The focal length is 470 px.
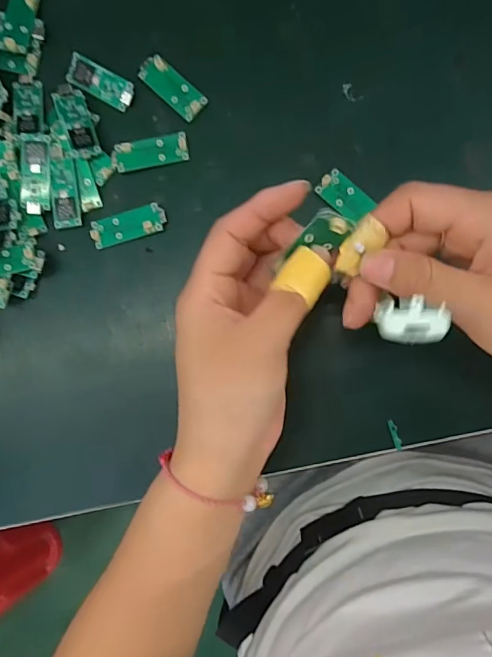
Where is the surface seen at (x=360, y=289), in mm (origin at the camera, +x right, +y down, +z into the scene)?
(51, -17, 209)

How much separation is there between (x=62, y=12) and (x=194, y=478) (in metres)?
0.321

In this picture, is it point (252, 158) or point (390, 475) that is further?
point (390, 475)

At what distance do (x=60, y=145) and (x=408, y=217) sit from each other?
9.10 inches

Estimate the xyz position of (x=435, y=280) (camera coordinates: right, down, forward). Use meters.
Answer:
(0.077, -0.020, 0.190)

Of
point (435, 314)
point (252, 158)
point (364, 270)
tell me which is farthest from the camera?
point (252, 158)

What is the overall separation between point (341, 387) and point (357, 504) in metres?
0.104

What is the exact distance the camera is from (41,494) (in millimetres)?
317

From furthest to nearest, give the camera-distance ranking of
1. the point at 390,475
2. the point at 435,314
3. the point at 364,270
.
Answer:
the point at 390,475 > the point at 364,270 > the point at 435,314

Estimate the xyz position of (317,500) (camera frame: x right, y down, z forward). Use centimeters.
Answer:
(5.9, 14.1, 38.4)

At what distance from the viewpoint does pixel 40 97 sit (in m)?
0.320

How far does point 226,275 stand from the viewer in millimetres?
216

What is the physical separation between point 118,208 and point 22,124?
0.277 ft

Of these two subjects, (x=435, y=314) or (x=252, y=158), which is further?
(x=252, y=158)

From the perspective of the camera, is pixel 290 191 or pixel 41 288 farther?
pixel 41 288

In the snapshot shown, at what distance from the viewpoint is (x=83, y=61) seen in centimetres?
31.2

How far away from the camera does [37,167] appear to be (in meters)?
0.306

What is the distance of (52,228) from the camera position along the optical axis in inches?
12.48

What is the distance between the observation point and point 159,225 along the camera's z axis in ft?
0.999

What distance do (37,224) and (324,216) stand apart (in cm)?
21.3

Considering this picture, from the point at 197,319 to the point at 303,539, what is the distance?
0.781 feet

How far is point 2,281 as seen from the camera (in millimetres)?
303

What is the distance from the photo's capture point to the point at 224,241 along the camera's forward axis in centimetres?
21.1
